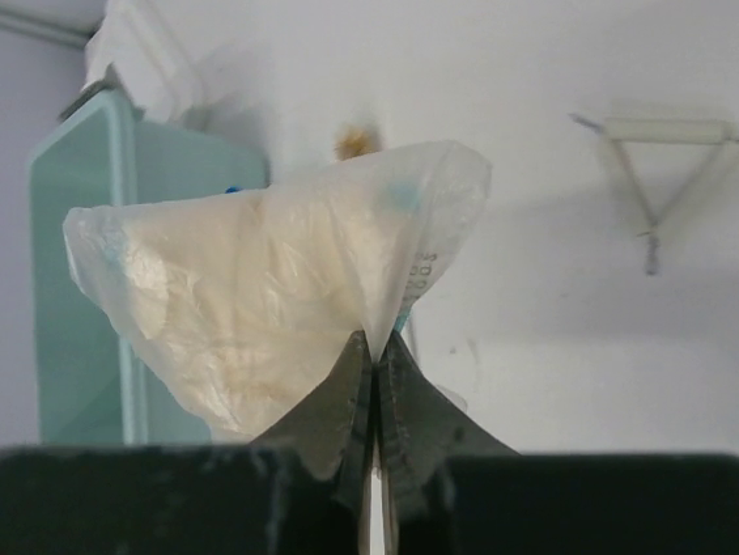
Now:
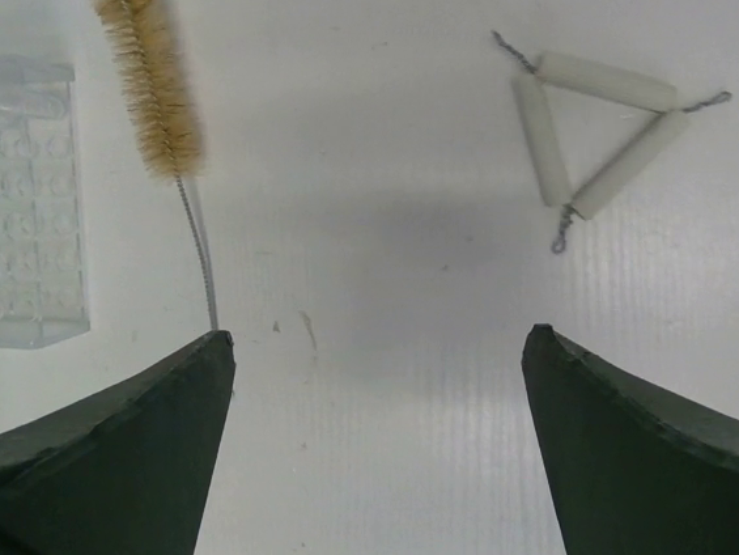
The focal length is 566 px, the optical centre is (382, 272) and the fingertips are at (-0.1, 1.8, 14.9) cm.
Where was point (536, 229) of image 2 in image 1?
[630, 256]
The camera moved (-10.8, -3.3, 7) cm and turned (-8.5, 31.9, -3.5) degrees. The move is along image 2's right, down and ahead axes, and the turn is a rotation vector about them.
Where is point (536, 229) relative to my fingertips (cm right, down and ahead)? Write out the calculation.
Match in image 1: (630, 256)
Lens distortion: small
Corrected for the turn = (630, 256) rotated by (8.5, -31.9, 3.5) degrees = (304, 178)
Disparity in x = 304 - 536 = -232 px
Pixels from centre = 304 - 382 = -78 px
Depth = (focal length * move right - pixels from centre * move ahead) / disparity = (566 * (-10.8) - (-78) * 7) / (-232) = (-6112.8 - (-546)) / (-232) = -5566.8 / (-232) = 24.0 cm
Right of the camera = (x - centre x) * depth / focal length = (536 - 382) * 24.0 / 566 = 6.5 cm
Down from the camera = (y - centre y) * depth / focal length = (229 - 272) * 24.0 / 566 = -1.8 cm
From the fingertips = (right, down, depth) - fingertips = (6.5, -1.8, 24.0) - (-0.1, 1.8, 14.9) = (6.6, -3.6, 9.1) cm
If I closed now, would that point be between the fingertips? no
